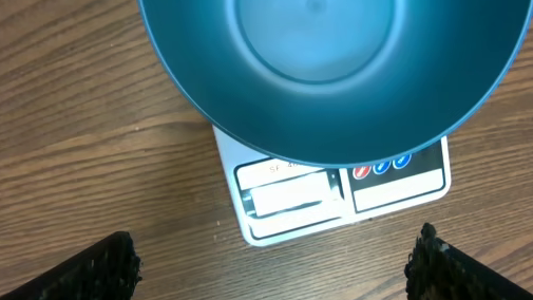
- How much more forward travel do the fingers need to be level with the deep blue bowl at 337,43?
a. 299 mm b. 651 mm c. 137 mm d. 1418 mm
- c
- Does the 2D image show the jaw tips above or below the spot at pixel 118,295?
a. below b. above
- b
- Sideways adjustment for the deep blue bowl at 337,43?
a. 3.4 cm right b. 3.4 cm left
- a
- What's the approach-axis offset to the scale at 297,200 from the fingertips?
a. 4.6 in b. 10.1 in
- a
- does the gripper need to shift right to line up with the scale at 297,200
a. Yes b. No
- a
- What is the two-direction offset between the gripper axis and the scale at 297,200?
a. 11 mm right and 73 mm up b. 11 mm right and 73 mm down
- b
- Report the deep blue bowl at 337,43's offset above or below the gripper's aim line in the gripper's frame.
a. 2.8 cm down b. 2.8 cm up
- b
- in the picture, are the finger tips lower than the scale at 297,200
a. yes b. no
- a
